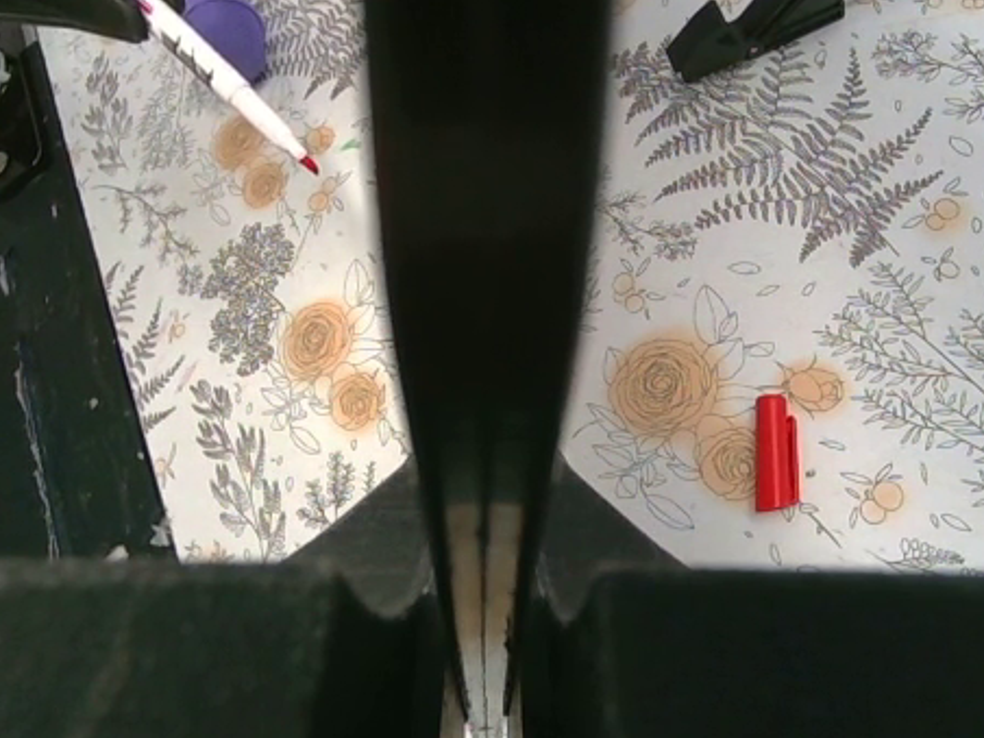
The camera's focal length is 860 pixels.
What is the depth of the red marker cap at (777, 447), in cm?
30.8
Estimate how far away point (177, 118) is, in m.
0.518
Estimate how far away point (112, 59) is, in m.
0.568
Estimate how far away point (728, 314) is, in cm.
33.6
